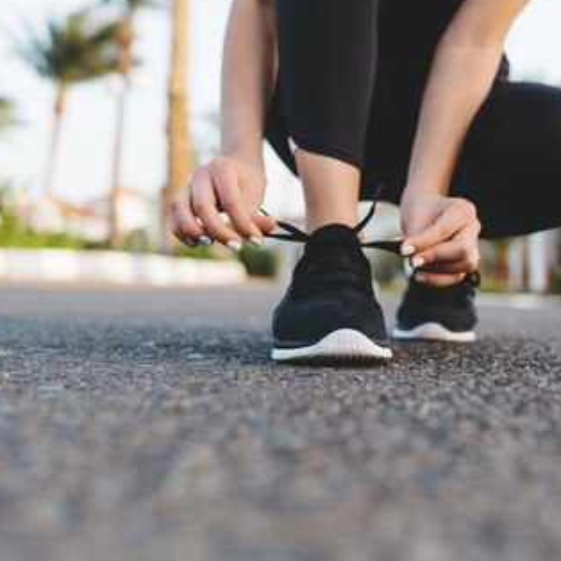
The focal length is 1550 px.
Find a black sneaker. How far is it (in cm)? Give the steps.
Pixel: (331, 301)
Edge pixels: (327, 361), (334, 224)
Size in the image = √((334 − 327)² + (361 − 224)²) = 137 px
Actual size ≈ 11.4 cm
Depth = focal length × actual size ÷ size in the image = 1550 × 11.4 ÷ 137 = 129.0 cm
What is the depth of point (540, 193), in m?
1.561
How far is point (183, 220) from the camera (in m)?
1.291
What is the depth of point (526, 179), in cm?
153.8
